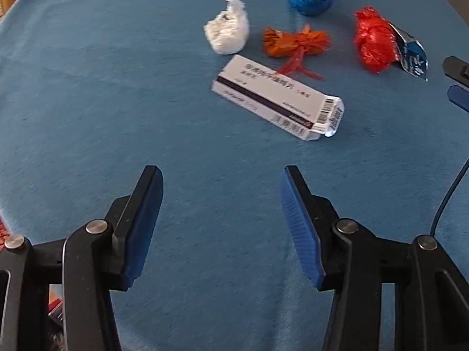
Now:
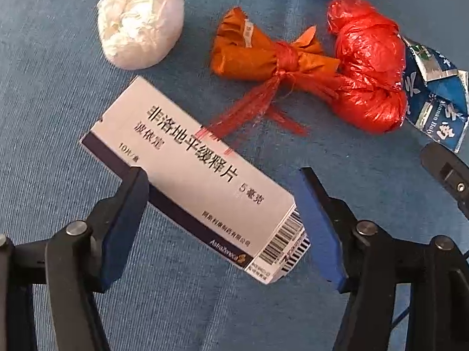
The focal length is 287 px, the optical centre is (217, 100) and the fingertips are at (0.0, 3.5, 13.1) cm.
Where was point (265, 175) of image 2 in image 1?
[306, 89]
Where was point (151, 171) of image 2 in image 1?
[253, 88]
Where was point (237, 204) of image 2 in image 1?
[298, 98]
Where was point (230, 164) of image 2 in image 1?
[289, 82]
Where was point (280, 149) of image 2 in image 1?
[311, 83]
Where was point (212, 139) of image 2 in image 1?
[279, 74]
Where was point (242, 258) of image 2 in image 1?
[308, 124]
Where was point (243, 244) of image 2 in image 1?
[306, 116]
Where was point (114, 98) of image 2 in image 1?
[224, 66]
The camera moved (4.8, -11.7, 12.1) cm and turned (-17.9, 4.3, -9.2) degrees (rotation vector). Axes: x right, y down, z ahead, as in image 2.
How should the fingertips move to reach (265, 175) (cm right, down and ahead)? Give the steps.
Match in image 1: (306, 89)
Lens distortion: small
Without the rotation = (306, 89) rotated by (17.9, -4.3, 9.2) degrees = (295, 10)
Parallax in y = 10 - 175 = -165 px
Pixels from centre = 10 - 100 = -90 px
Depth = (focal length * move down - pixels from centre * move ahead) / parallax = (287 * (-11.7) - (-90) * 12.1) / (-165) = (-3357.9 - (-1089)) / (-165) = -2268.9 / (-165) = 13.8 cm
Right of the camera = (x - centre x) * depth / focal length = (265 - 217) * 13.8 / 287 = 2.3 cm
Down from the camera = (y - centre y) * depth / focal length = (175 - 100) * 13.8 / 287 = 3.6 cm
Offset = (right, down, depth) - fingertips = (2.3, 3.6, 13.8) - (0.0, 3.5, 13.1) = (2.3, 0.1, 0.7) cm
Is that point where the fingertips would close? maybe
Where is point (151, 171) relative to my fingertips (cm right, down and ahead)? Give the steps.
Match in image 1: (253, 88)
Lens distortion: small
Without the rotation = (253, 88) rotated by (17.9, -4.3, 9.2) degrees = (242, -1)
Parallax in y = -1 - 171 = -172 px
Pixels from centre = -1 - 100 = -101 px
Depth = (focal length * move down - pixels from centre * move ahead) / parallax = (287 * (-11.7) - (-101) * 12.1) / (-172) = (-3357.9 - (-1222.1)) / (-172) = -2135.8 / (-172) = 12.4 cm
Right of the camera: about -3.0 cm
Down from the camera: about 3.2 cm
Offset = (right, down, depth) - fingertips = (-3.0, 3.2, 12.4) - (0.0, 3.5, 13.1) = (-3.0, -0.3, -0.7) cm
Is that point where the fingertips would close? maybe
